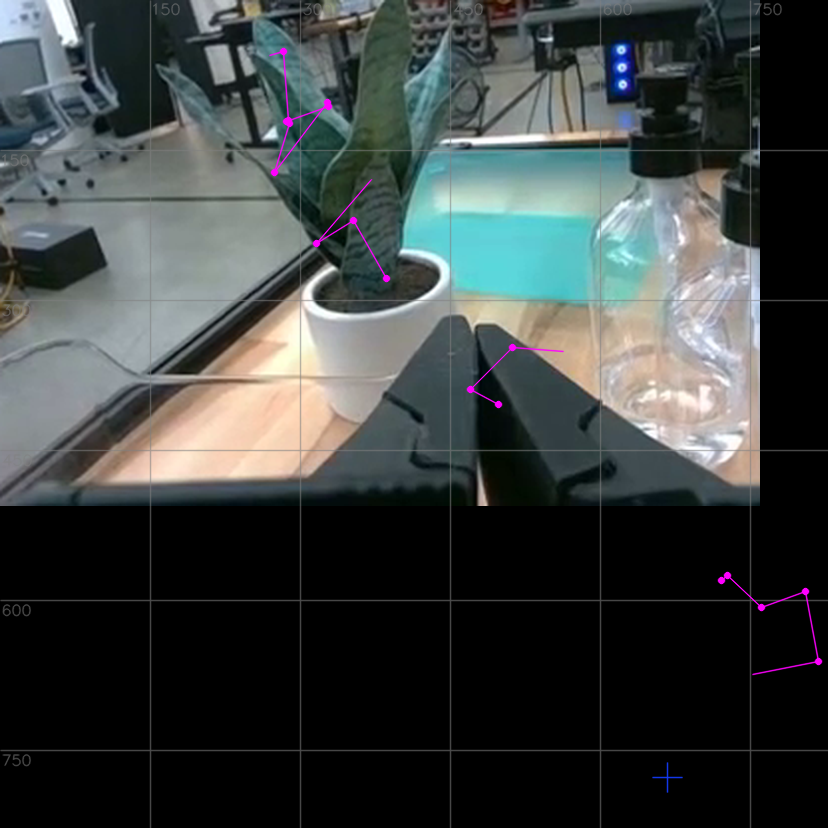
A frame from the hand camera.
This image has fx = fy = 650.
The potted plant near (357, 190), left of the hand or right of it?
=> For the potted plant near (357, 190), it's left.
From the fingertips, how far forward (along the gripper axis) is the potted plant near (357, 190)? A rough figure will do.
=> Around 10 inches to go.
